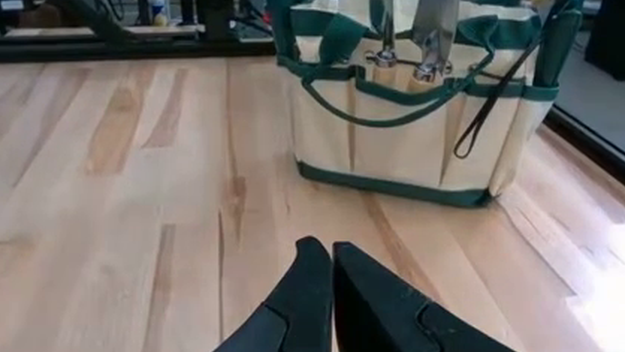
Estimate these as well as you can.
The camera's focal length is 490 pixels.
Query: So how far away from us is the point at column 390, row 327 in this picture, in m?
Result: 0.067 m.
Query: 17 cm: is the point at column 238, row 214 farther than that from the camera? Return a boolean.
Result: True
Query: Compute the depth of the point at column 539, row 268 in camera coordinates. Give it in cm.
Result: 34.2 cm.
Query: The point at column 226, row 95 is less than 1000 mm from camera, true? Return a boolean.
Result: True
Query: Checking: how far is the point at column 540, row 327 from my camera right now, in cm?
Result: 29.7 cm.
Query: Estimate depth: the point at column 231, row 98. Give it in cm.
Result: 58.9 cm.
